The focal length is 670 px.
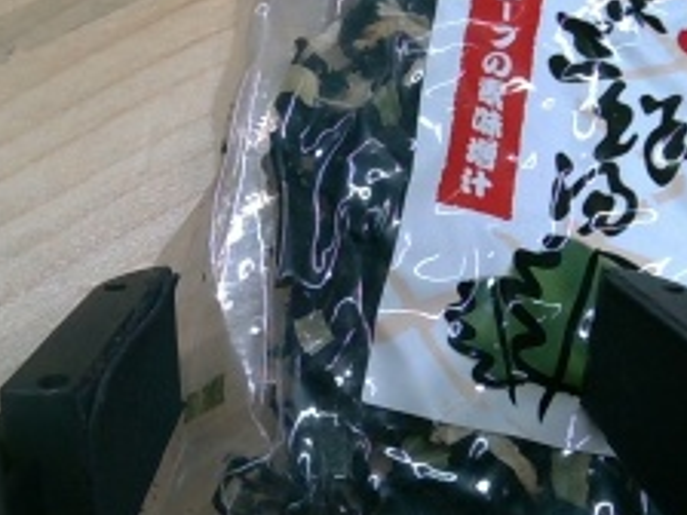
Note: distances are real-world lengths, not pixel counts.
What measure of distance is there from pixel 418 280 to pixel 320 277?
0.067 ft

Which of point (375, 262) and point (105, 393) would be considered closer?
point (105, 393)

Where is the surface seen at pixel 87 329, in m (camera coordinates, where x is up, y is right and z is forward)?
(-0.008, -0.028, 0.071)

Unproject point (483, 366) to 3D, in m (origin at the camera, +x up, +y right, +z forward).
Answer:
(-0.017, 0.021, 0.102)

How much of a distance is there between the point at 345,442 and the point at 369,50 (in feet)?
0.225

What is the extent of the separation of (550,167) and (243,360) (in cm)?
6.2

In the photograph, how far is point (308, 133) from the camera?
0.108 meters

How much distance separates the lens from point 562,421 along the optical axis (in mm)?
91

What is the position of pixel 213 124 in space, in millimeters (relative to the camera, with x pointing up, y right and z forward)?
(26, -25, 128)

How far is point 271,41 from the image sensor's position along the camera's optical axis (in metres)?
0.127

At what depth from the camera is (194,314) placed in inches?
3.89

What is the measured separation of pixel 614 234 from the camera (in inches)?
4.45

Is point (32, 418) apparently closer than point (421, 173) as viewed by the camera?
Yes

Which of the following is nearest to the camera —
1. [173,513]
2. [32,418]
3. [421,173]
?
[32,418]

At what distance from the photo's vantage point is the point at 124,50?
13.0 cm

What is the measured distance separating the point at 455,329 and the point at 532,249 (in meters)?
0.019

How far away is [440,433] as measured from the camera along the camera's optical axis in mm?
91

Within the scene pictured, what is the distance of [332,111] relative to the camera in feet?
0.374

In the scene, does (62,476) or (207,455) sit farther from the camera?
(207,455)

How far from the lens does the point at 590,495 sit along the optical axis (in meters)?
0.088

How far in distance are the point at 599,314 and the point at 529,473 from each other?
0.023 meters

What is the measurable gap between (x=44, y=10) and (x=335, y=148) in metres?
0.068

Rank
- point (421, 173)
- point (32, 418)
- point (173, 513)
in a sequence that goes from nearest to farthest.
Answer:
1. point (32, 418)
2. point (173, 513)
3. point (421, 173)
